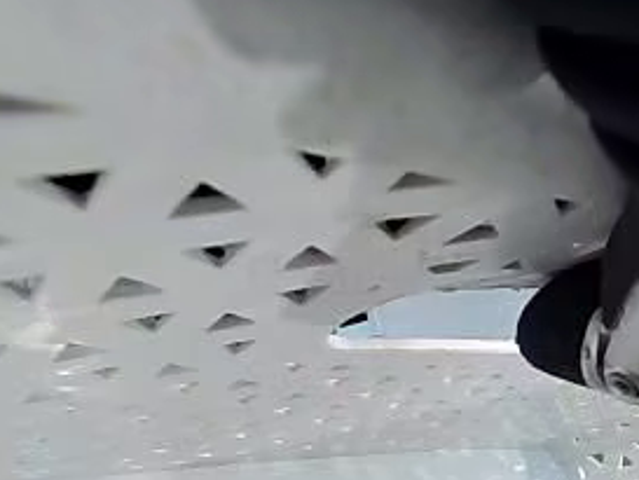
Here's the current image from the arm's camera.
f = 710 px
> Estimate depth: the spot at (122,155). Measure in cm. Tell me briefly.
I'd estimate 6.8 cm.
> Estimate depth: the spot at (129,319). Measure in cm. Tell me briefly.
I'd estimate 10.3 cm.
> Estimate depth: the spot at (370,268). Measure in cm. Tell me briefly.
I'd estimate 9.7 cm.
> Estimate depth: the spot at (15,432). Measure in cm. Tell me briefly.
I'd estimate 14.1 cm.
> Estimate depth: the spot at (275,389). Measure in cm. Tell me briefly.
I'd estimate 15.4 cm.
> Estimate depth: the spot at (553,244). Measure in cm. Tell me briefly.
I'd estimate 9.7 cm.
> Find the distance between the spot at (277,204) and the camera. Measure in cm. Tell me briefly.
It's 7.9 cm away.
